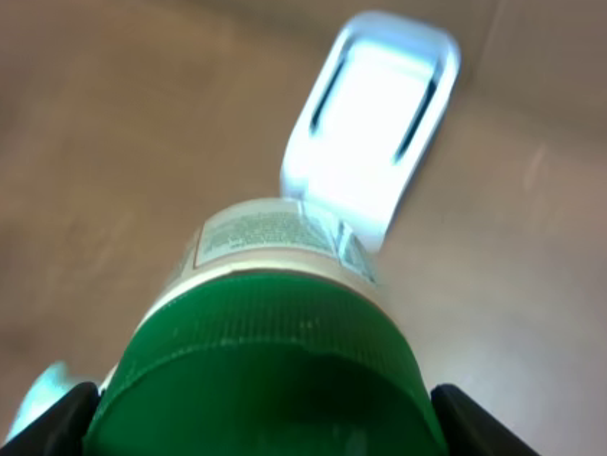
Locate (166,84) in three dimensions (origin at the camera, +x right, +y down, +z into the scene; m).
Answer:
(-0.136, -0.142, 0.459)

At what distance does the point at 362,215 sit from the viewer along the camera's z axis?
0.352 metres

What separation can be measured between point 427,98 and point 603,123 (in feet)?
0.517

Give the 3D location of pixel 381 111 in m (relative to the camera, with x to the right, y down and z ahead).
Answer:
(0.053, -0.079, 0.324)

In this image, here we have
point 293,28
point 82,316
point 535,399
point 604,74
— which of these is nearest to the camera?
point 535,399

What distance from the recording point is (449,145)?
39.0 centimetres

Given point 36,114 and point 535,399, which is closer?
point 535,399

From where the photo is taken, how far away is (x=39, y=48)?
50.6cm

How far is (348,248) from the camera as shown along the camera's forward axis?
10.6 centimetres

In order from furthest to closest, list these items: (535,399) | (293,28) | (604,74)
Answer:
1. (293,28)
2. (604,74)
3. (535,399)

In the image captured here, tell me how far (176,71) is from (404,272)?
0.976 ft

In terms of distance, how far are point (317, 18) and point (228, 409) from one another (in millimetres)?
422

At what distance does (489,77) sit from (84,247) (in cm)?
36.8

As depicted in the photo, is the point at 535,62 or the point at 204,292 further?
the point at 535,62

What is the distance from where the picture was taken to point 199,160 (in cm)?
41.9

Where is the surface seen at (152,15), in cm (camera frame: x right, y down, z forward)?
(-16.4, -22.9, 50.0)

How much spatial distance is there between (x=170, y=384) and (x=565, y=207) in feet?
1.190

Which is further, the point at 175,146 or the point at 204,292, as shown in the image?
the point at 175,146

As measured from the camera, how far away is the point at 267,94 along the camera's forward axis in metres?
0.437

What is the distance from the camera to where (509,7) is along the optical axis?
12.84 inches

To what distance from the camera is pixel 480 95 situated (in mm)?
403

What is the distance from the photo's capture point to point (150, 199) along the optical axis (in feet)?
1.349

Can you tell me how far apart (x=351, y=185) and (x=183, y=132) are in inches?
7.53
